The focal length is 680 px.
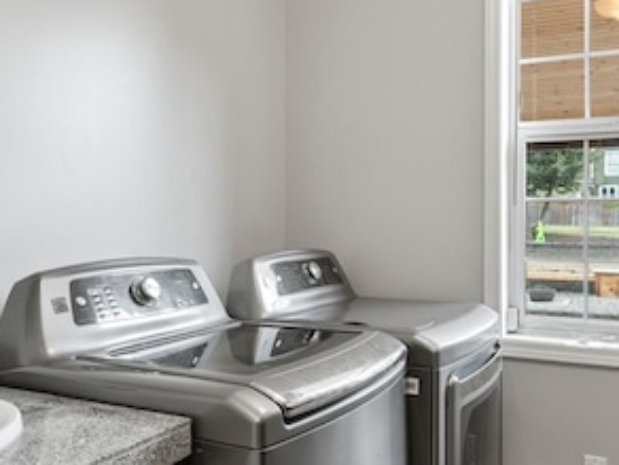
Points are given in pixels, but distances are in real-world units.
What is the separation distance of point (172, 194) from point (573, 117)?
1472 millimetres

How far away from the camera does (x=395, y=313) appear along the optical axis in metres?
2.13

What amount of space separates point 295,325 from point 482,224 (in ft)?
3.12

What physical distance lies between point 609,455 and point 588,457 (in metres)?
0.07

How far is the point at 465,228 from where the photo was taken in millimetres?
2541

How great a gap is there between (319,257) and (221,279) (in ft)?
1.22

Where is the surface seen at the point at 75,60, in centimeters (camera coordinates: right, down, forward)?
(-64, -47, 186)

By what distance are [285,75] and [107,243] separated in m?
1.26

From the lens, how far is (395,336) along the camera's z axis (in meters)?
1.77

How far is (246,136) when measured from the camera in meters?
2.63

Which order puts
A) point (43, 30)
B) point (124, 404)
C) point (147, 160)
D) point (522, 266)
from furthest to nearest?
point (522, 266) > point (147, 160) > point (43, 30) > point (124, 404)

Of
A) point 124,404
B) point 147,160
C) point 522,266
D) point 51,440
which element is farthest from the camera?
point 522,266

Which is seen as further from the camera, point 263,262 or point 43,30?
point 263,262

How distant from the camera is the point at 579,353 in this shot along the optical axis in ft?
7.66

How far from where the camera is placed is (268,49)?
9.12 feet

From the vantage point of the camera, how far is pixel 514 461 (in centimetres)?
245

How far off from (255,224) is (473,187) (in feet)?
2.79

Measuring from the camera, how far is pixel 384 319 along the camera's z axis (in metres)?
2.01

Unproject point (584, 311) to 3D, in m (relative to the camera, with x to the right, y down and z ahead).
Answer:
(1.00, 0.29, 2.48)

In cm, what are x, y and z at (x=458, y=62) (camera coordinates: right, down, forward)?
(56, -64, 254)

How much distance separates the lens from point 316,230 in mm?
2814

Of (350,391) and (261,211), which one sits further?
(261,211)
